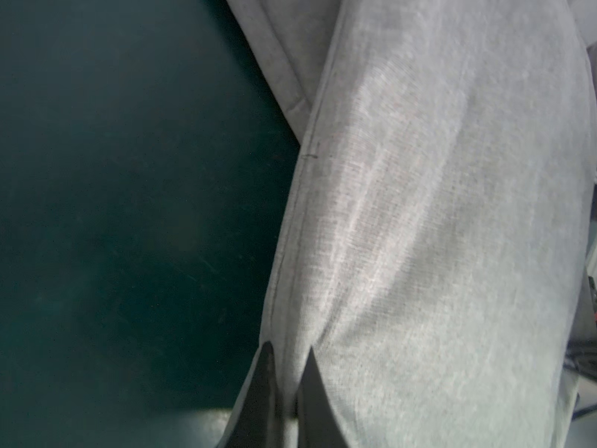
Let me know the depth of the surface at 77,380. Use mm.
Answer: Around 113 mm.
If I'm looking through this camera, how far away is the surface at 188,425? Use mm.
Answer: About 140 mm from the camera.
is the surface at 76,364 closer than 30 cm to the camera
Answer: yes
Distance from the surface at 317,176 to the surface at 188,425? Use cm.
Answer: ~15.1 cm
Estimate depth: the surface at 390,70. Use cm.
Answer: Roughly 8.5 cm from the viewpoint.
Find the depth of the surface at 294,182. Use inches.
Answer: It's roughly 3.4 in from the lens.
